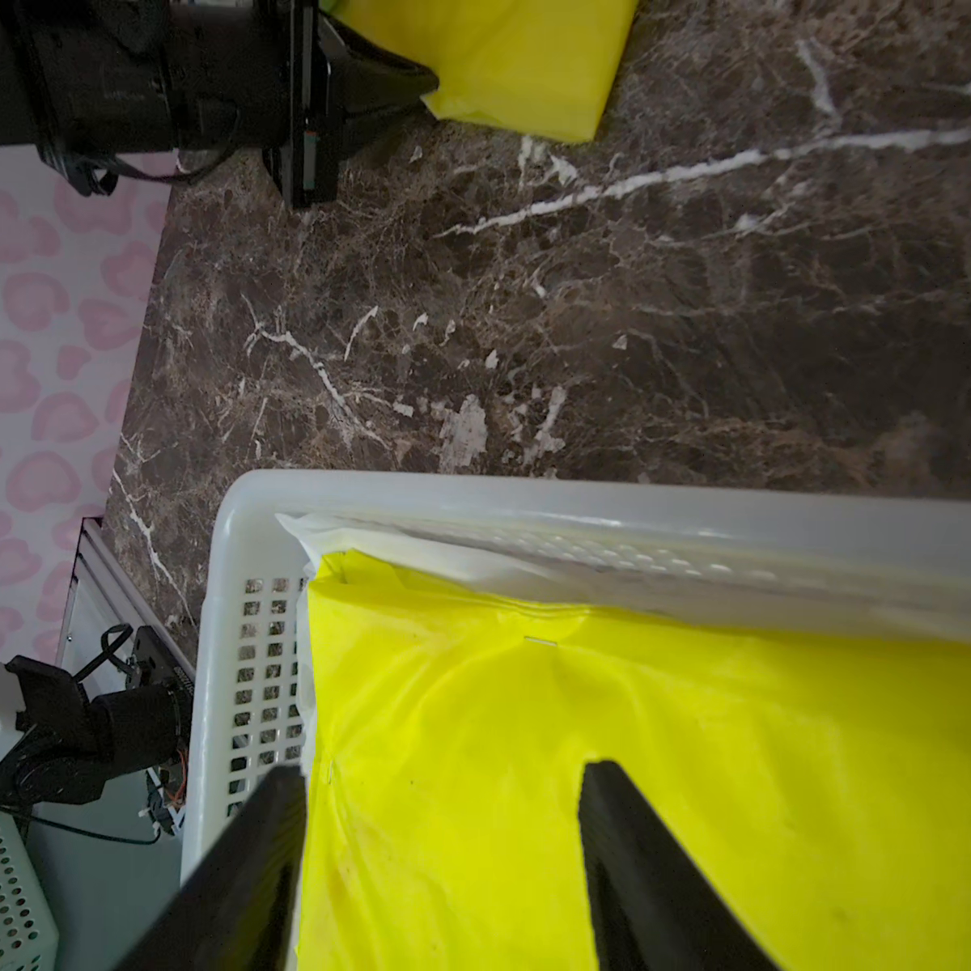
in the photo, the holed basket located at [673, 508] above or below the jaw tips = above
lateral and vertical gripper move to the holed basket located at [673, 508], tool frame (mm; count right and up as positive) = (56, 26)
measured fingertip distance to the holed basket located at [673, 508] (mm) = 80
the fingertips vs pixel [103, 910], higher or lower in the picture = higher
